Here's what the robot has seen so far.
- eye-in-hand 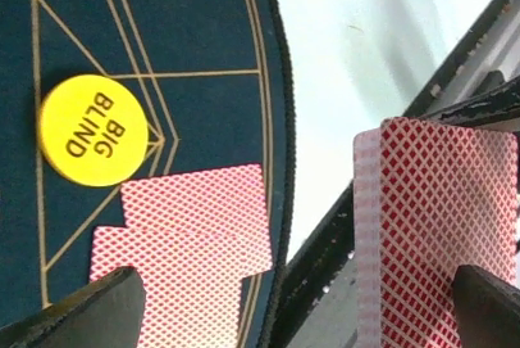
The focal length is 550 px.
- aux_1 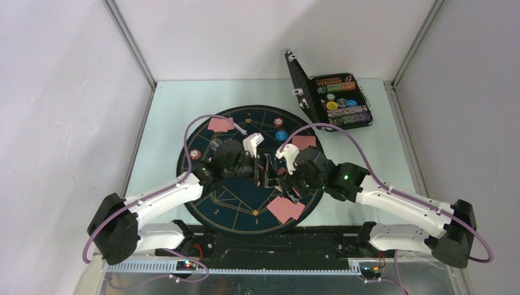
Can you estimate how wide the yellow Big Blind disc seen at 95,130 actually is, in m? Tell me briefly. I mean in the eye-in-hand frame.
Roughly 0.051 metres.
